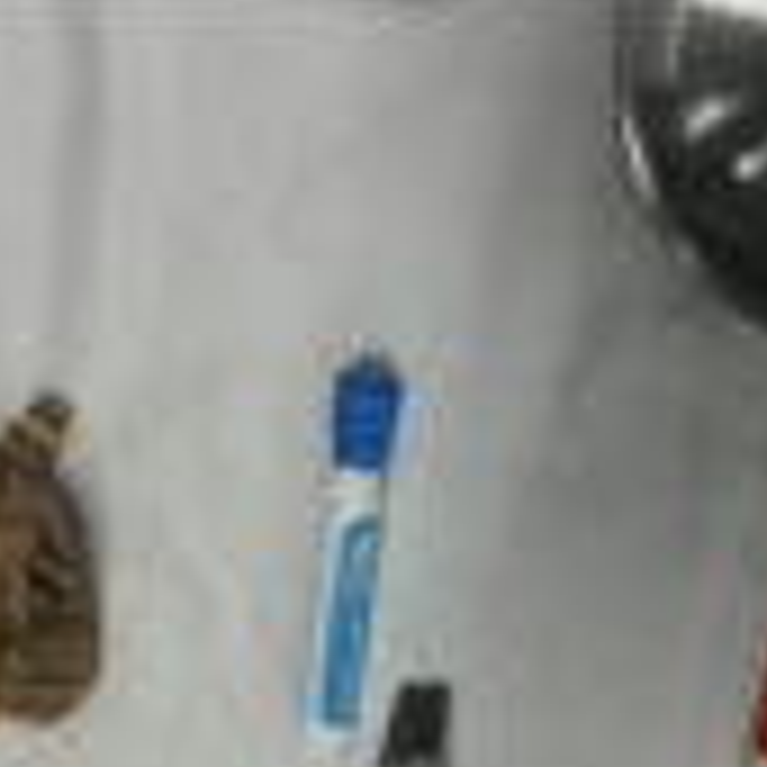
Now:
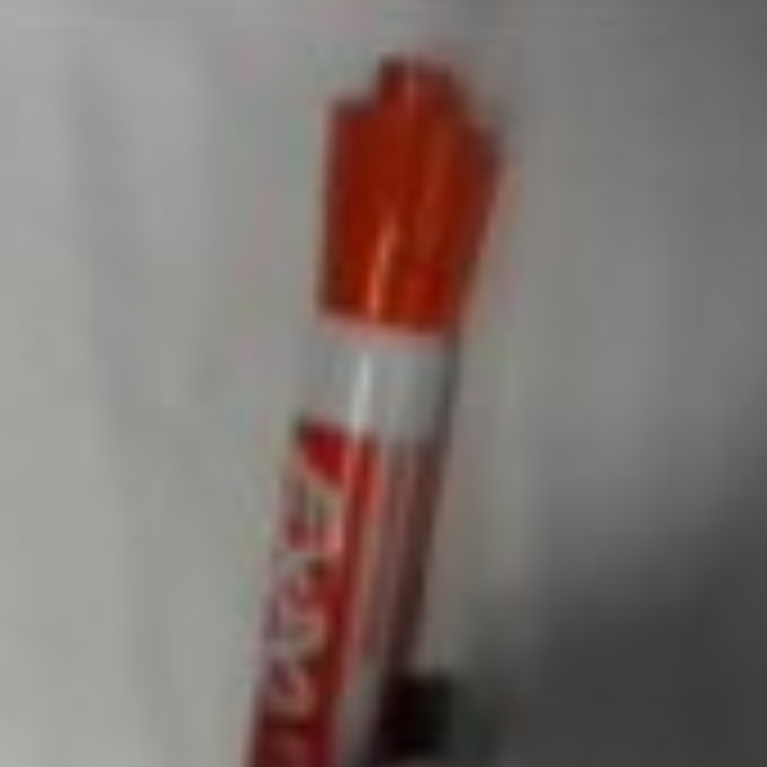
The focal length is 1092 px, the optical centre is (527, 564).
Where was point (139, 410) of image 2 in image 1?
[697, 552]
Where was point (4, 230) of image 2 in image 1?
[651, 483]
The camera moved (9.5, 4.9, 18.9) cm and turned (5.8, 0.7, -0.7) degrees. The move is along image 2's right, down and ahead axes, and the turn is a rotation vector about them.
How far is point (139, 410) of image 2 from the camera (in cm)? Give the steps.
In image 1: (697, 552)
Lens distortion: small
Corrected for the turn = (697, 552) rotated by (-5.8, -0.7, 0.7) degrees = (683, 665)
Shift in x = 683 - 139 = 544 px
Pixels from centre = 683 - 527 = 156 px
Depth = (focal length * move right - pixels from centre * move ahead) / shift = (1092 * 9.5 - 156 * 18.9) / 544 = (10374 - 2948.4) / 544 = 7425.6 / 544 = 13.7 cm
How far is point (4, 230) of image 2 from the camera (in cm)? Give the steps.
In image 1: (651, 483)
Lens distortion: small
Corrected for the turn = (651, 483) rotated by (-5.8, -0.7, 0.7) degrees = (638, 595)
Shift in x = 638 - 4 = 634 px
Pixels from centre = 638 - 527 = 111 px
Depth = (focal length * move right - pixels from centre * move ahead) / shift = (1092 * 9.5 - 111 * 18.9) / 634 = (10374 - 2097.9) / 634 = 8276.1 / 634 = 13.1 cm
